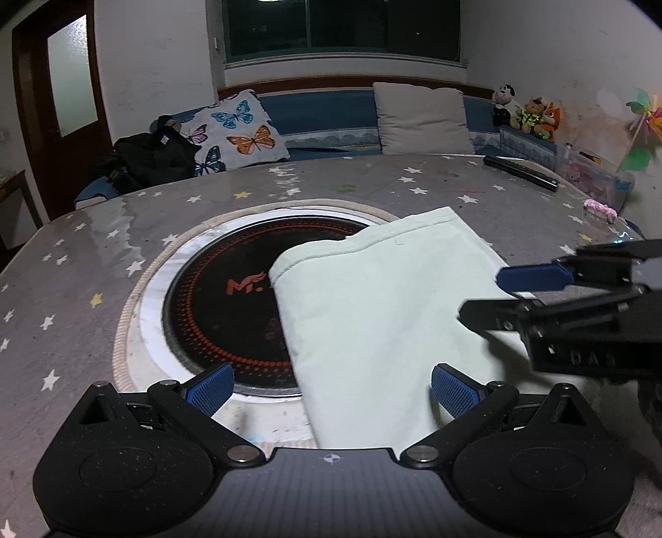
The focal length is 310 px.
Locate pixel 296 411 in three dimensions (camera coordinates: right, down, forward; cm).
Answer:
(-2.2, 7.2, 17.4)

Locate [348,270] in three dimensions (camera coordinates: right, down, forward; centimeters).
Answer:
(1.1, -1.5, 22.9)

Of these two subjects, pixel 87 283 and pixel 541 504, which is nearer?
pixel 541 504

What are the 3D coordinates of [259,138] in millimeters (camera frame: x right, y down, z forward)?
(-373, -767, 1382)

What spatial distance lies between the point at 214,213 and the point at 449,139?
1650 mm

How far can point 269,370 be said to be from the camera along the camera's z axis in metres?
0.200

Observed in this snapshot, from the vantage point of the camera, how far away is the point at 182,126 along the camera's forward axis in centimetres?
132.4

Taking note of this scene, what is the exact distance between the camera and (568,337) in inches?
3.64

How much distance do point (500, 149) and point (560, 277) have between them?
81.05 inches

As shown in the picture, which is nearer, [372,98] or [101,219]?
[101,219]

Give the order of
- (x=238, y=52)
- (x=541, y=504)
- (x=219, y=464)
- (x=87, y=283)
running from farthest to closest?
(x=238, y=52), (x=87, y=283), (x=219, y=464), (x=541, y=504)

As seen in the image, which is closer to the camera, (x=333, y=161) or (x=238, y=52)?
(x=333, y=161)

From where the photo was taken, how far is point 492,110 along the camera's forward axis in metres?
1.630

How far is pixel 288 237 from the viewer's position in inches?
12.91

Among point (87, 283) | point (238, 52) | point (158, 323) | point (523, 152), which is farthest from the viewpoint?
point (238, 52)

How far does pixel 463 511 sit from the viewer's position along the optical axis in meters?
0.041

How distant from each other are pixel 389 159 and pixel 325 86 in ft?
5.297

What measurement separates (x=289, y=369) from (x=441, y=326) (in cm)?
10.4

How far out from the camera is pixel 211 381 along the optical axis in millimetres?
117

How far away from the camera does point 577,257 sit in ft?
0.495

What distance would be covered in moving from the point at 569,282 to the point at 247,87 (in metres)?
2.196

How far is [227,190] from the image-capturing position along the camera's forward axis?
43.7cm

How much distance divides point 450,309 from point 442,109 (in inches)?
70.97
